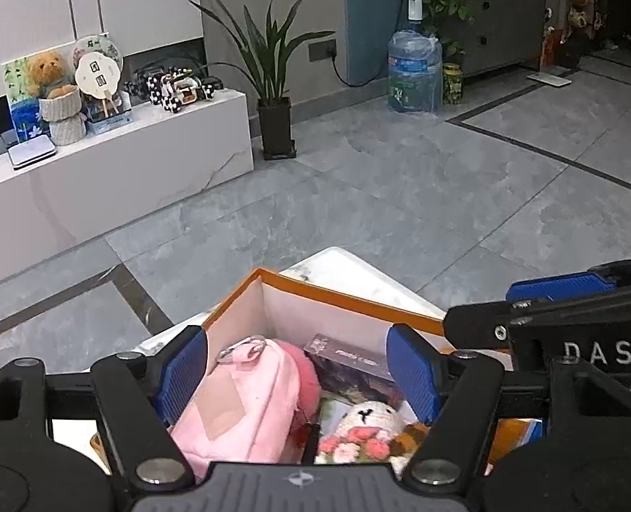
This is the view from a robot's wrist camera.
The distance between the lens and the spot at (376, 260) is 1.3 metres.
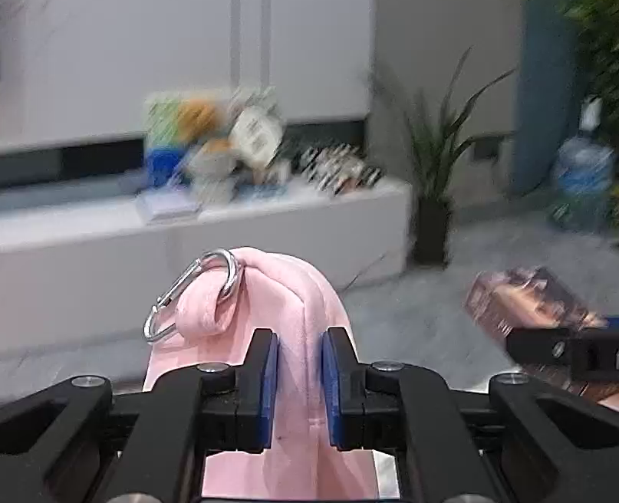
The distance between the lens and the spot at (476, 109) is 2.2 metres.
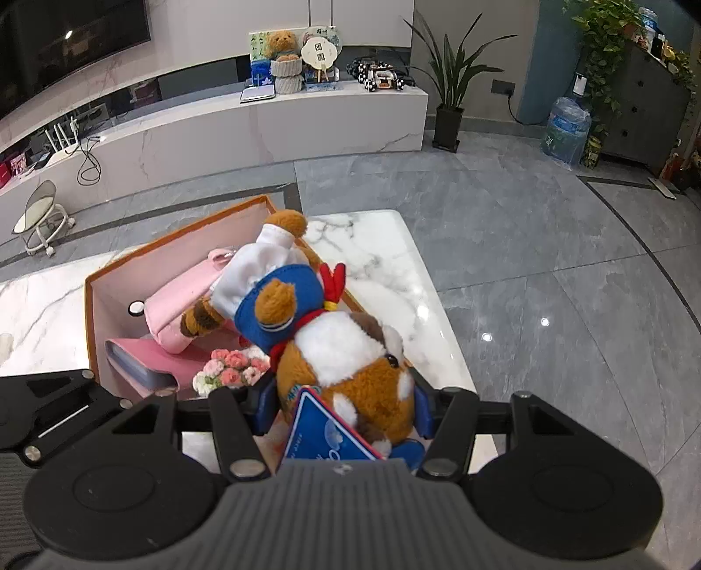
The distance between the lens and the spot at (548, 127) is 1.5 metres.
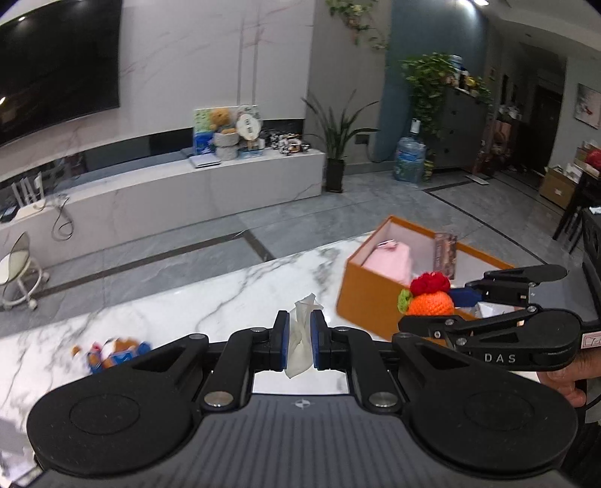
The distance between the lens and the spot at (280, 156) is 1.6 metres.
